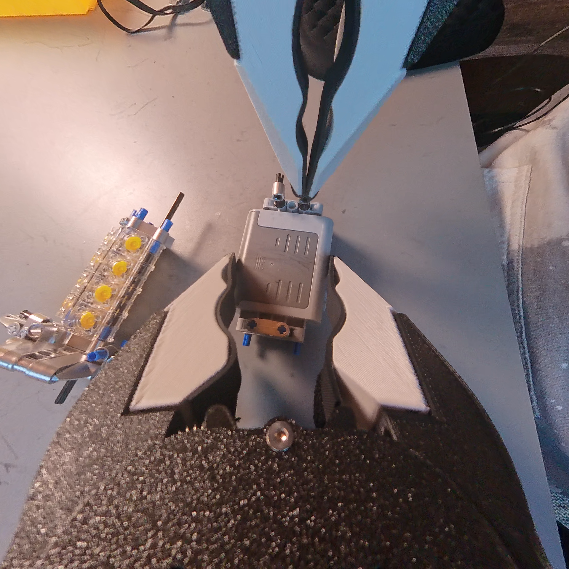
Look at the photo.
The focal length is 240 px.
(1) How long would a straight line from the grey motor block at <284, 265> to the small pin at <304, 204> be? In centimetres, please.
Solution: 4.1 centimetres
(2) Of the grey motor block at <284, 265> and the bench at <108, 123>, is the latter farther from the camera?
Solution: Yes
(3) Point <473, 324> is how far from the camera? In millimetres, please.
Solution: 152 millimetres
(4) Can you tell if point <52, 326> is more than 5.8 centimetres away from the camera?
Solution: Yes
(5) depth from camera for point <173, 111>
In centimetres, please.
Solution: 22.3 centimetres
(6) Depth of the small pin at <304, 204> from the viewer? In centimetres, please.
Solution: 14.7 centimetres
